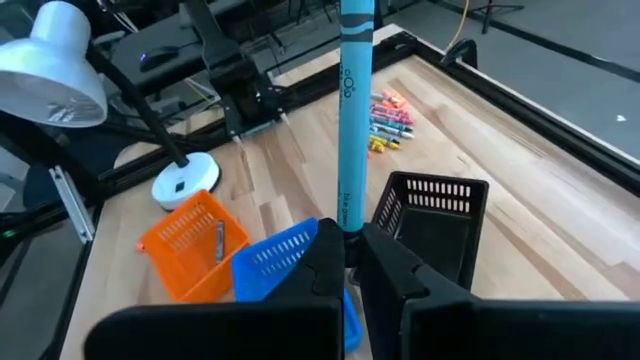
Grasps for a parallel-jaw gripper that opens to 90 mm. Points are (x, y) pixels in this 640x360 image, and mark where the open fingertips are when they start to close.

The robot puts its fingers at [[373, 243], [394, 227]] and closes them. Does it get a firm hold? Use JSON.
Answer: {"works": false, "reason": "slips"}

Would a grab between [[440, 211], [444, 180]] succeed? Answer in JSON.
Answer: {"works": true}

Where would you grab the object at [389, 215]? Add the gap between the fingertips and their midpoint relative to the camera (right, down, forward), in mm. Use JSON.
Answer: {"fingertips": [[370, 236], [397, 233]], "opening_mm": 32, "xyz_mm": [69, 66, 384]}

